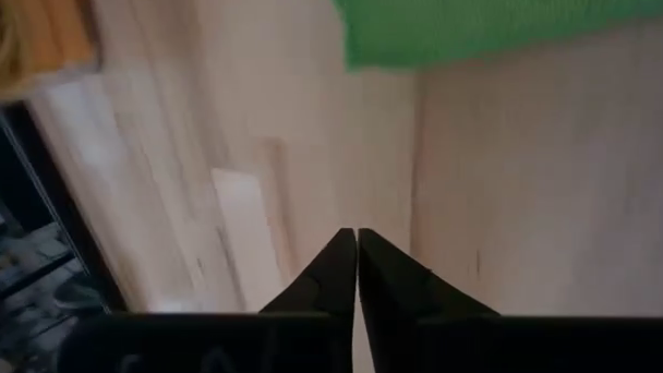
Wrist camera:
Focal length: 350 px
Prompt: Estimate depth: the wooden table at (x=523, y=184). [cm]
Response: around 12.8 cm

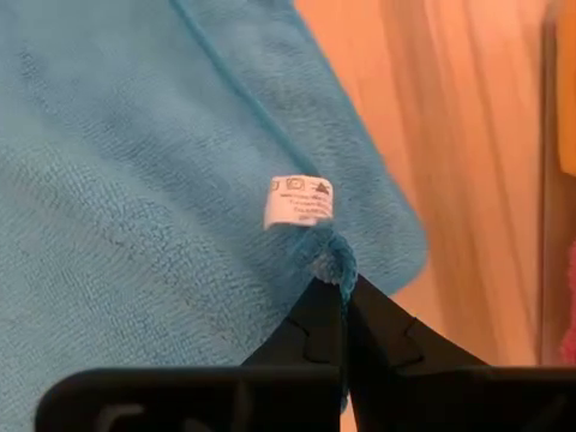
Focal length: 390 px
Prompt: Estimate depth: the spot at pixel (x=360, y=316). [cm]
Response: around 7.8 cm

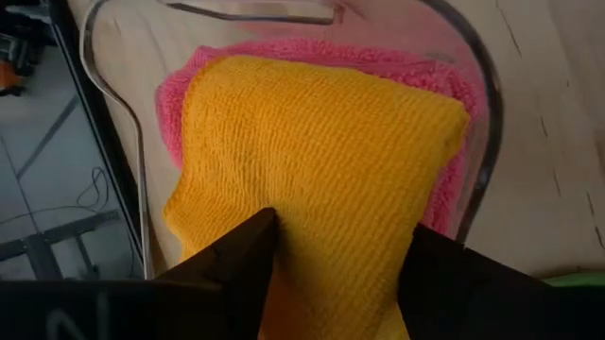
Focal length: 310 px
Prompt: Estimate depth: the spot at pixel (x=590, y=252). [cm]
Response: around 13.0 cm

